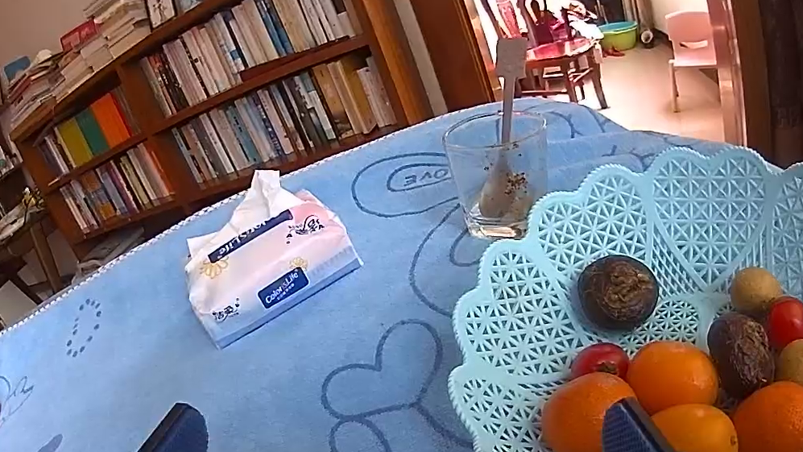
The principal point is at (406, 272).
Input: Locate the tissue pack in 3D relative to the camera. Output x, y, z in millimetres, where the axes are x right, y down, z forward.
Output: [-88, -12, 348]
